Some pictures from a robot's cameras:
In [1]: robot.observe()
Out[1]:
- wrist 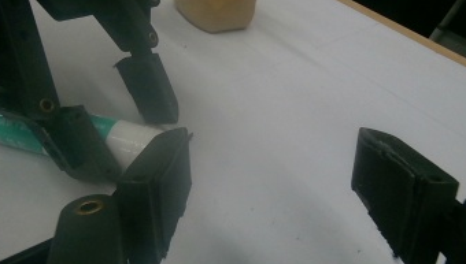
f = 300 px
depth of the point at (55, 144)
0.127 metres.
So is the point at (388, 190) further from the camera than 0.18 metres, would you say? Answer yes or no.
No.
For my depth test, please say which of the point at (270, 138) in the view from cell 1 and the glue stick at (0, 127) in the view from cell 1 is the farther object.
The point at (270, 138) in the view from cell 1.
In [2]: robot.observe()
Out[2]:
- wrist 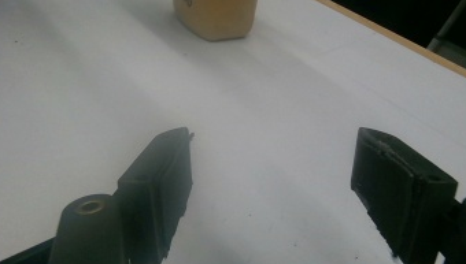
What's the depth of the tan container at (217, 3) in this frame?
0.257 metres.
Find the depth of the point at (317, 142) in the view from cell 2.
0.202 metres.
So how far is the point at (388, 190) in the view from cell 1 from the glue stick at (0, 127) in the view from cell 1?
0.161 metres.
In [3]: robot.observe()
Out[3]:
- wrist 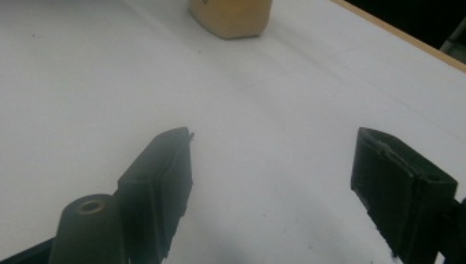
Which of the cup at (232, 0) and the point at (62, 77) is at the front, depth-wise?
The point at (62, 77).
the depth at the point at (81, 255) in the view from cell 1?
0.054 metres.
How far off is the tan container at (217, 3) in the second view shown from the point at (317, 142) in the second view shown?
0.147 metres.
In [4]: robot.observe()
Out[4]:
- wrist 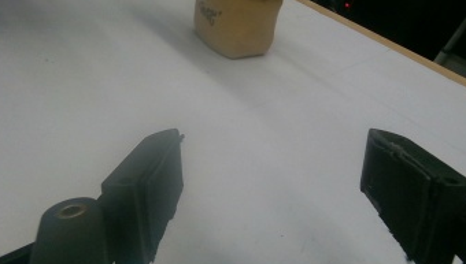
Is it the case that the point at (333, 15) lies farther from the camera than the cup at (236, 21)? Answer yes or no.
Yes.
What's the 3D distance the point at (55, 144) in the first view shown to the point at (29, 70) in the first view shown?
0.033 metres.
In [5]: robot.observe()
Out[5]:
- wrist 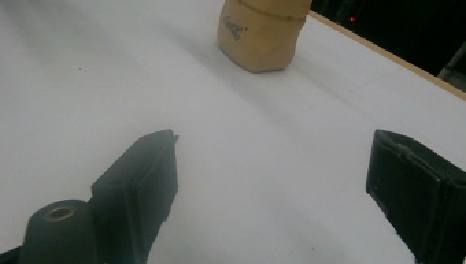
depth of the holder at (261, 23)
0.262 metres.
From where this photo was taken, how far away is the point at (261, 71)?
0.297 metres.
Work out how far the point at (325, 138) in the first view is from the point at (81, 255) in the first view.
0.172 metres.
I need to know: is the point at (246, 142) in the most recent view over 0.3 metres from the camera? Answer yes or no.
No.
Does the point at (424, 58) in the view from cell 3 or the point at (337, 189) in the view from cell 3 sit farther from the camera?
The point at (424, 58) in the view from cell 3.
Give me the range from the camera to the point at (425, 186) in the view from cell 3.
0.066 metres.
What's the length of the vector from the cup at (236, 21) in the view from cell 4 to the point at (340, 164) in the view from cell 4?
0.152 metres.
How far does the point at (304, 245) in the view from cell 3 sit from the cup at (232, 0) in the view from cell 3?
0.205 metres.
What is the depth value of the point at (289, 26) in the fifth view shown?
0.268 metres.
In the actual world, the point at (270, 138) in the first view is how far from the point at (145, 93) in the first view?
0.080 metres.
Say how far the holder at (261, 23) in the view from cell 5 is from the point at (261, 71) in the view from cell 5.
0.049 metres.
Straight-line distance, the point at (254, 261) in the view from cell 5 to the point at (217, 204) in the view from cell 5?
0.037 metres.
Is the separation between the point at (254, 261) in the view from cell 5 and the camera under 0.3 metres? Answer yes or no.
Yes.
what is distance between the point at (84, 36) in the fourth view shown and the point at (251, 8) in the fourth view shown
0.147 metres.
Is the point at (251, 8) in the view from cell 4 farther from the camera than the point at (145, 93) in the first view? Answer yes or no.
Yes.
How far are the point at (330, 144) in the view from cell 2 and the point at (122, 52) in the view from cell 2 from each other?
0.174 metres.
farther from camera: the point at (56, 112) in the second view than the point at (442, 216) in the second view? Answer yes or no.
Yes.
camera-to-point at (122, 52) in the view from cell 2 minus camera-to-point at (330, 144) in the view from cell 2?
0.037 metres.
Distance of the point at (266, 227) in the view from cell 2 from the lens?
0.148 metres.
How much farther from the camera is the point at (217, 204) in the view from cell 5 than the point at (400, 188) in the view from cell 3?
0.093 metres.
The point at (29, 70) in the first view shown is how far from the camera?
0.108 metres.
